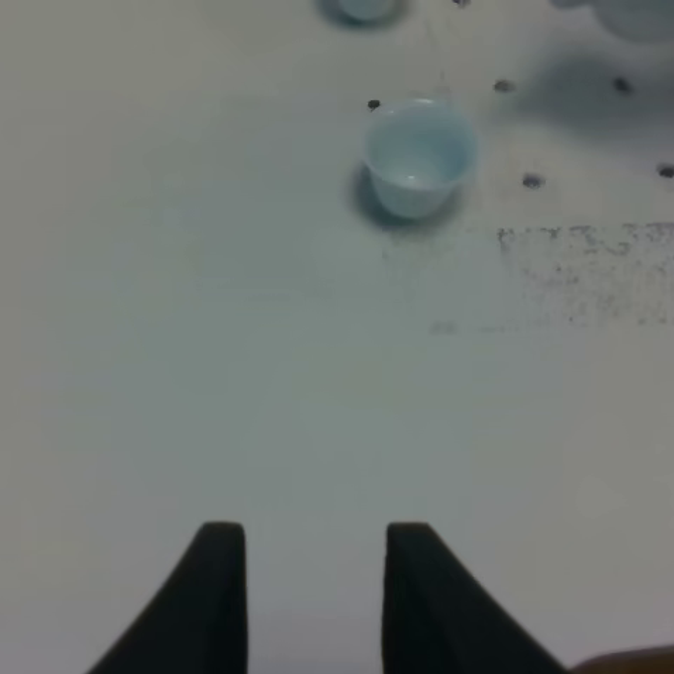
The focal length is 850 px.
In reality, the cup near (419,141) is 0.05m wide.
